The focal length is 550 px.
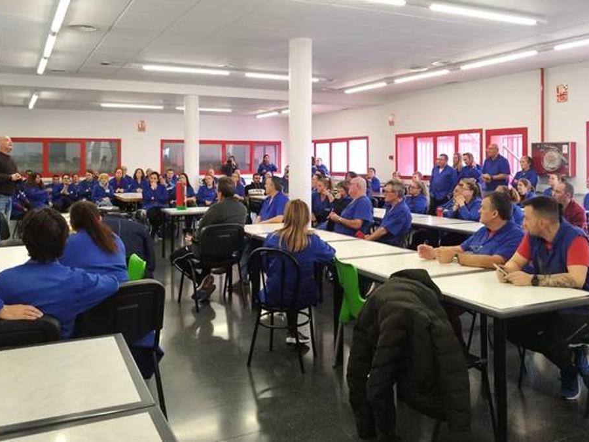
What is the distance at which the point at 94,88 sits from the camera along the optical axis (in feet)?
36.6

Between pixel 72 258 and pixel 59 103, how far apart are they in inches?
511

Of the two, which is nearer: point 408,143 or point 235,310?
point 235,310

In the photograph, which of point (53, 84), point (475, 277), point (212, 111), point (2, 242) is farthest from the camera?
point (212, 111)

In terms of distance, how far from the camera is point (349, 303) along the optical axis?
3404mm

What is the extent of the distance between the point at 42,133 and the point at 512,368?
605 inches

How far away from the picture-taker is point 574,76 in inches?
371

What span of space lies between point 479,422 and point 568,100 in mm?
8284

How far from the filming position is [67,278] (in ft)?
7.51

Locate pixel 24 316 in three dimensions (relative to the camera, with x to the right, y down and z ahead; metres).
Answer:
(-1.04, 0.37, 2.12)

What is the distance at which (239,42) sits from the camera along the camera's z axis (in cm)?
777

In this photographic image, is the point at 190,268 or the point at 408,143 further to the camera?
the point at 408,143

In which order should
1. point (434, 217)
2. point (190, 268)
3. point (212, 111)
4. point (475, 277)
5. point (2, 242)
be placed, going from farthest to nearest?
1. point (212, 111)
2. point (434, 217)
3. point (190, 268)
4. point (2, 242)
5. point (475, 277)

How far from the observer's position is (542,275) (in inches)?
118

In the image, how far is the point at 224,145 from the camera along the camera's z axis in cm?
1811

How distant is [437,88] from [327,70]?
11.0 ft

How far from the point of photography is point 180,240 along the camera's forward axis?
974cm

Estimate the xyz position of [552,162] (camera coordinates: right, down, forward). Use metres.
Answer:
(4.52, -1.02, 9.70)

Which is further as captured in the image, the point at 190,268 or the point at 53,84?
the point at 53,84

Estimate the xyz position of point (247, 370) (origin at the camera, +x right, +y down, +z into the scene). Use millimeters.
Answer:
(-316, 992, 3672)

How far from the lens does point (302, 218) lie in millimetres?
3789

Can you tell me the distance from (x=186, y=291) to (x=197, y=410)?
9.84 feet

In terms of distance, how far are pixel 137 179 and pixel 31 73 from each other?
302 centimetres
